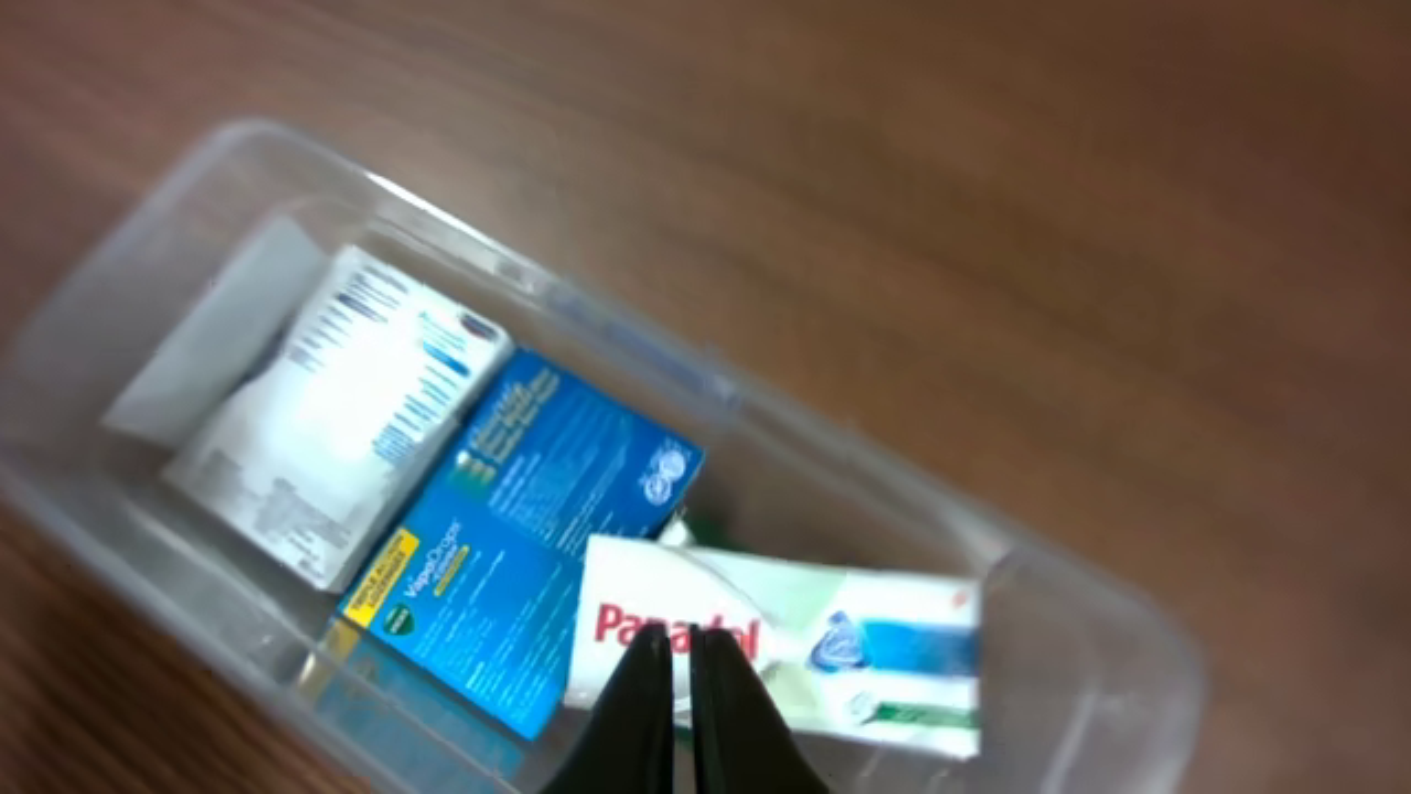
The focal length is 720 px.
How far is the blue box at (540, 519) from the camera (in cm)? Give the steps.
True size ≈ 11.0 cm
Opposite edges: (434, 675), (619, 404)
Apparent size = √((619 - 434)² + (675 - 404)²) = 328 px
Distance from the camera = focal length · true size / apparent size = 720 · 11.0 / 328 = 24.1 cm
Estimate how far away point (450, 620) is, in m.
0.24
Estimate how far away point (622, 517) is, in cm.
24.8
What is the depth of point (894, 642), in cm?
20.8
